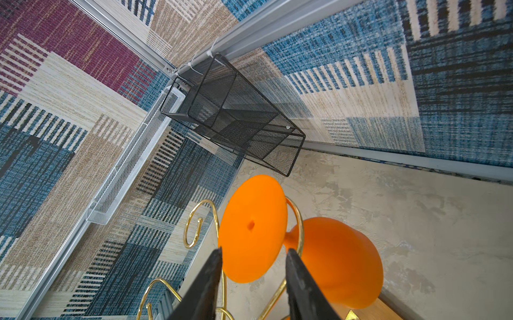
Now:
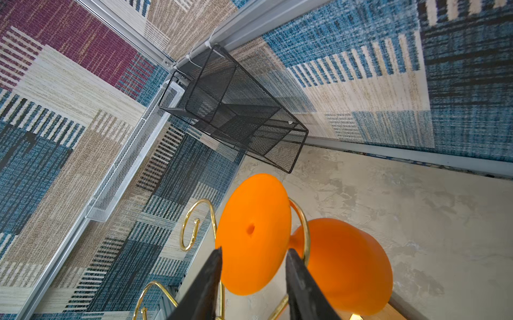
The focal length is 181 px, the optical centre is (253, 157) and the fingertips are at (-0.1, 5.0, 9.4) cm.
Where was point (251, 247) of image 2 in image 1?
[251, 241]
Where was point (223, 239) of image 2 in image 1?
[225, 235]
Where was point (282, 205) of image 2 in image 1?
[280, 203]
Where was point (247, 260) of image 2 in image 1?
[248, 252]
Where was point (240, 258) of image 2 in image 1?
[241, 251]
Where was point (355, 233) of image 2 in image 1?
[347, 231]
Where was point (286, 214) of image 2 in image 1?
[283, 211]
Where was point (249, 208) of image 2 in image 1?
[250, 206]
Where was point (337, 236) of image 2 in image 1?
[333, 235]
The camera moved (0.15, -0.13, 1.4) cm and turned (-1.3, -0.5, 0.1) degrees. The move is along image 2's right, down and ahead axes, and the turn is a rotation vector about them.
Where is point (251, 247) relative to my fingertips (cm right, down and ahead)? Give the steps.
In image 1: (251, 241)
Lens distortion: small
With the camera's turn undone = (251, 241) rotated by (1.3, 0.5, -0.1) degrees = (253, 236)
Shift in y = 236 − 247 = -11 px
Pixels from centre = 236 − 157 = 79 px
Depth = (focal length × move down − pixels from centre × move ahead) / shift = (181 × (-0.13) − 79 × 1.4) / (-11) = (-23.53 − 110.6) / (-11) = -134.13 / (-11) = 12.2 cm
Right of the camera ≈ -0.2 cm
Down from the camera ≈ 5.7 cm
Offset = (right, down, depth) − fingertips = (-0.2, 5.7, 12.2) − (-0.1, 5.0, 9.4) = (-0.1, 0.7, 2.8) cm
Between the fingers? no
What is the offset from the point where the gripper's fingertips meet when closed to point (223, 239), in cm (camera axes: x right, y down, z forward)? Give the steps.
In image 1: (225, 235)
Lens distortion: small, but non-square pixels can throw off triangulation
Depth ≈ 13.9 cm
Right of the camera ≈ -2.3 cm
Down from the camera ≈ 5.9 cm
Offset = (right, down, depth) − fingertips = (-2.3, 5.9, 13.9) − (-0.1, 5.0, 9.4) = (-2.2, 0.9, 4.5) cm
Between the fingers? no
